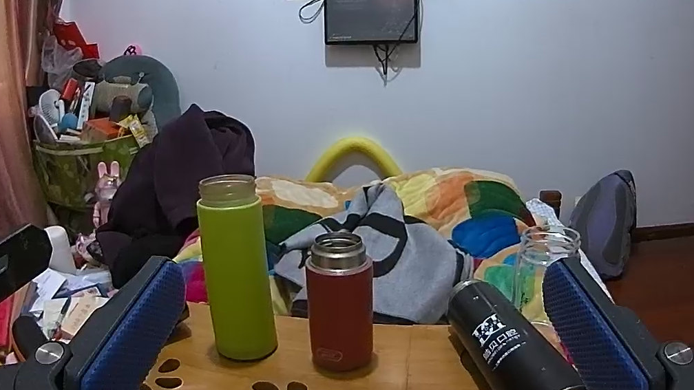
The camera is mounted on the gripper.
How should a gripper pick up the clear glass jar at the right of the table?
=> Grip it gently around its sides and lift it slowly, since glass can crack or slip.
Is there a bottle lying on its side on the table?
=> Yes, a black one.
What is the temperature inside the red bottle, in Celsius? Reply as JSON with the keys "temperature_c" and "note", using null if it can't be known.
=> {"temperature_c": null, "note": "The photo can't show the temperature inside the bottle."}
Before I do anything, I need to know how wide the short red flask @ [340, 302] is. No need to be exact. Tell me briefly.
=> 59 mm, roughly.
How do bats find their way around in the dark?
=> Many bats use echolocation, making high-pitched calls and listening for the echoes.
